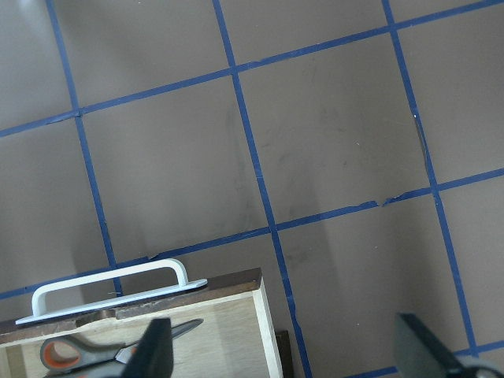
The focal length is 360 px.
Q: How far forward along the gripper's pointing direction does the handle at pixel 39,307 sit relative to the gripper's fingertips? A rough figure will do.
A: about 24cm
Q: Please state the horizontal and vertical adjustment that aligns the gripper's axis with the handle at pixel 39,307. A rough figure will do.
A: left 25cm, down 10cm
